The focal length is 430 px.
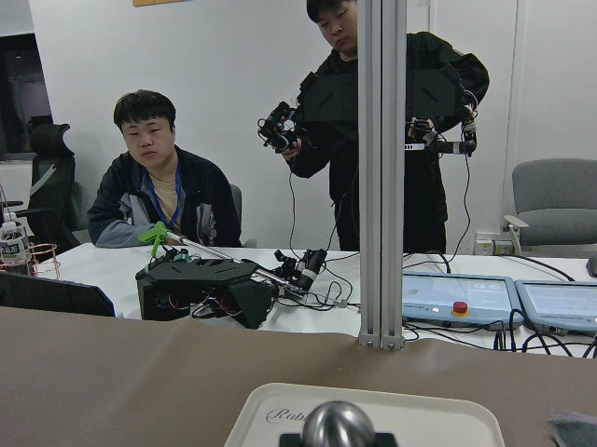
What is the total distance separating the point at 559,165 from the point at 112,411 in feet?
7.50

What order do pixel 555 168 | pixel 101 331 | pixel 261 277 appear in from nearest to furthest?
1. pixel 101 331
2. pixel 261 277
3. pixel 555 168

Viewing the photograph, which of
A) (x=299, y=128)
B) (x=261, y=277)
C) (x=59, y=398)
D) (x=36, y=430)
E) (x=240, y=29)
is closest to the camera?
(x=36, y=430)

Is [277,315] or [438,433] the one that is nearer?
[438,433]

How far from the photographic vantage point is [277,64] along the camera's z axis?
2.59 meters

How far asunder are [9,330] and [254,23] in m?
2.24

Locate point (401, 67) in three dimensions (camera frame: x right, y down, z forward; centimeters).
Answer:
(13.3, -20.2, 56.1)

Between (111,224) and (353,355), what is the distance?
1231mm

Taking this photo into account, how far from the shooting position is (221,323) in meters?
1.00

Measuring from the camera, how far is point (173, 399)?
0.59m

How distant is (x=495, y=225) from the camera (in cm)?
254.0

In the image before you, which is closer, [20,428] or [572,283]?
[20,428]

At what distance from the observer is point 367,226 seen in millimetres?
627

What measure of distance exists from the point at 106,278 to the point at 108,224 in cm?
36.6

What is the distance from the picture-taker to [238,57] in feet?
8.61

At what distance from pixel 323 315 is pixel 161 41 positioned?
2324mm

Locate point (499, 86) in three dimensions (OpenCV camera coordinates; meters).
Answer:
(1.087, -0.741, 2.342)

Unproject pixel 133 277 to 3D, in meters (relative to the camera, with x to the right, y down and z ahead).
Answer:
(-0.498, 0.168, 1.296)

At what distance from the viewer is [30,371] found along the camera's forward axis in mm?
676

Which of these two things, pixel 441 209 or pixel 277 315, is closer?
pixel 277 315

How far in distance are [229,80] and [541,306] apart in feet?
7.37

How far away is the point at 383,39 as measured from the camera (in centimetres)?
55.2

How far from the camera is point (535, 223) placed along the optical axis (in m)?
2.19
